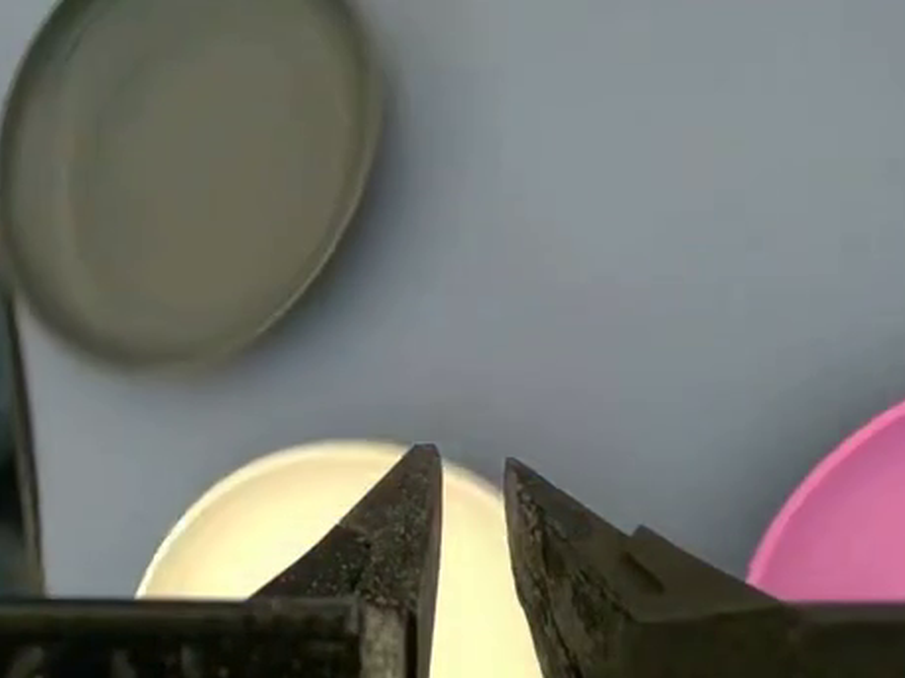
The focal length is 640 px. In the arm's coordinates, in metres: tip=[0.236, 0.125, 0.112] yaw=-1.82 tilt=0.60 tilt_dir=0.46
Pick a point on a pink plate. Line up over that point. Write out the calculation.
Pink plate: at (900, 529)
Going straight down, the gripper lands at: (577, 439)
Offset right in the picture: about 0.092 m
Offset up in the picture: about -0.024 m
Picture right, in the arm's axes = (cos(yaw), sin(yaw)) = (cos(-1.82), sin(-1.82)) = (-0.247, -0.969)
Picture up, in the arm's axes = (-sin(yaw), cos(yaw)) = (0.969, -0.247)
Move = offset right * picture right + offset up * picture up = 0.092 * (-0.247, -0.969) + (-0.024) * (0.969, -0.247) = (-0.046, -0.083) m
Goal = tip + move = (0.236, 0.125) + (-0.046, -0.083) = (0.190, 0.042) m
Distance to move = sqrt((-0.046)^2 + (-0.083)^2) = 0.095 m
Lined up before moving (within 0.02 m)? 0.095 >= 0.02, so no
